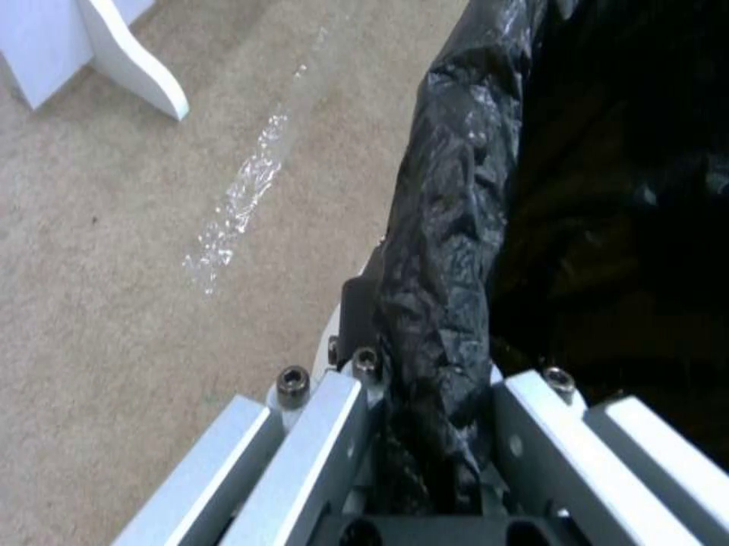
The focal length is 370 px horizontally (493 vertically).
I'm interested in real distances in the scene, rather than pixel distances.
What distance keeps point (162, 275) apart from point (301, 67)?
1.186 ft

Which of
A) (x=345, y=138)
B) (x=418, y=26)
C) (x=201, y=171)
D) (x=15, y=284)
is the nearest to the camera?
(x=15, y=284)

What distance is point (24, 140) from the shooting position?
0.475m

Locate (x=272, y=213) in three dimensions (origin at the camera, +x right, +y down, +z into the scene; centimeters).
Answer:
(-13.0, -6.2, 52.1)

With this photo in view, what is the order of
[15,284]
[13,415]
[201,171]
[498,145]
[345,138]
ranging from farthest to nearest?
[345,138] → [201,171] → [15,284] → [13,415] → [498,145]

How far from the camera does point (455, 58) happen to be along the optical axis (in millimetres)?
116

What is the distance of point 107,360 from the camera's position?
1.322 feet

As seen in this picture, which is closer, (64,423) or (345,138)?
(64,423)

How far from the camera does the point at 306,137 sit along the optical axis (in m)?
0.588

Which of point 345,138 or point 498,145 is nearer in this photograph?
point 498,145

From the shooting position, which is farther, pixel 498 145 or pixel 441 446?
pixel 498 145

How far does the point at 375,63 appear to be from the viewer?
694mm

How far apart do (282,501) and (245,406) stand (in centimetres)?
2.6

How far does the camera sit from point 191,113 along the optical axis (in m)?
0.554

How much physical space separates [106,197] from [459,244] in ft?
1.715

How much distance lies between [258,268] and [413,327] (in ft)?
1.381

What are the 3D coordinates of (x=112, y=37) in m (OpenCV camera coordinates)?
(-0.337, -0.236, 0.490)

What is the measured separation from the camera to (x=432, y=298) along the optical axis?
3.65 inches

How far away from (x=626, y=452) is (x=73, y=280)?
526mm

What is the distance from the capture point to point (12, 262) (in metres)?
0.417

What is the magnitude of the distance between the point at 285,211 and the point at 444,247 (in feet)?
1.498

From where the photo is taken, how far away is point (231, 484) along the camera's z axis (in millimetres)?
72

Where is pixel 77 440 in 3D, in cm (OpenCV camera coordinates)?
(-29.0, 12.7, 36.9)
